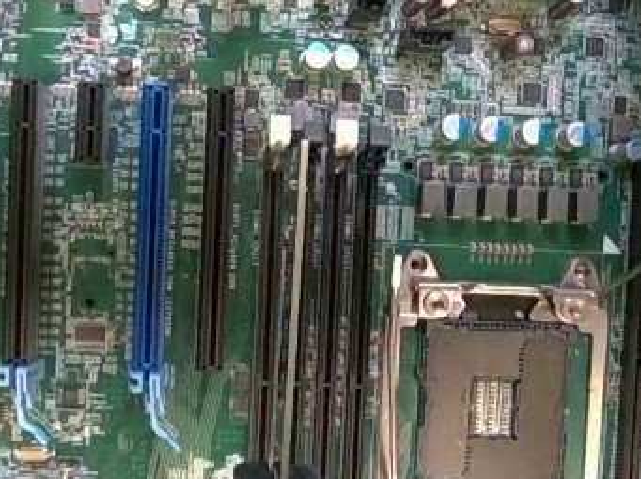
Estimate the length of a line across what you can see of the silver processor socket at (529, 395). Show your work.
Physical size ≈ 6.2 cm
Edges: (422, 391), (600, 398)
Apparent size = √((600 − 422)² + (398 − 391)²) = 178 px
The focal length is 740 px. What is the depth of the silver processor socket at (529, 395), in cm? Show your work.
Depth = focal length × physical size / apparent size = 740 × 6.2 / 178 = 25.8 cm
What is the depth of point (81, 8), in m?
0.234
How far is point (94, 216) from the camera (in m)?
0.239
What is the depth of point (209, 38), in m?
0.238
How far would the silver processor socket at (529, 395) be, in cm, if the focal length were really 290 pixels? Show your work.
Depth = focal length × physical size / apparent size = 290 × 6.2 / 178 = 10.1 cm
